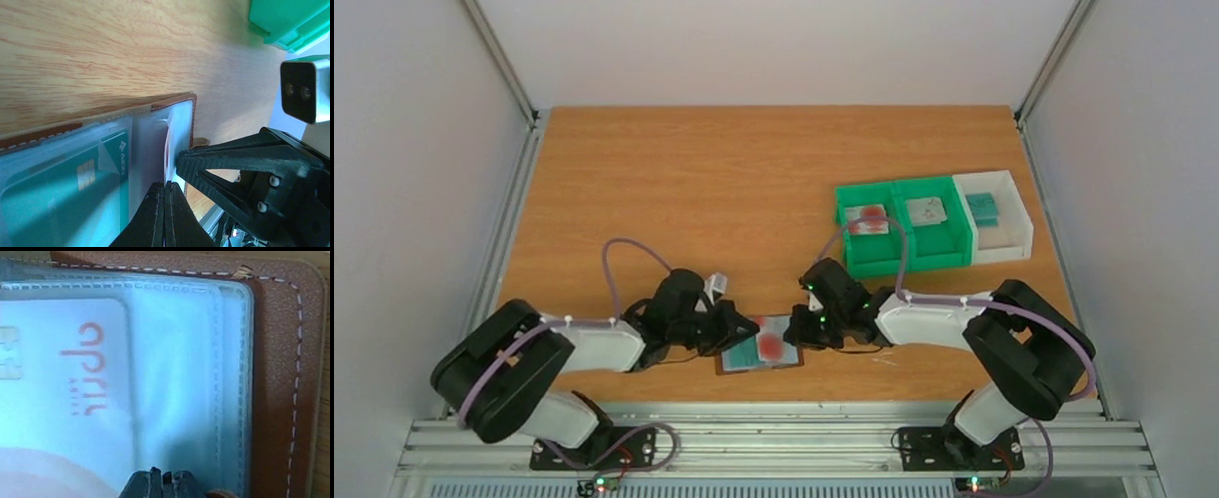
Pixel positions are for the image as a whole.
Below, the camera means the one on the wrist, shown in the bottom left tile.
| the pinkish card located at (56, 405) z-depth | 9.5 cm |
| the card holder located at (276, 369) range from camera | 8.2 cm |
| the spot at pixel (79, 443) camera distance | 9.7 cm |
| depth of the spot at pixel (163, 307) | 8.6 cm |
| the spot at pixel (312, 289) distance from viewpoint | 7.5 cm |
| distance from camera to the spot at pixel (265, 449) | 8.8 cm |
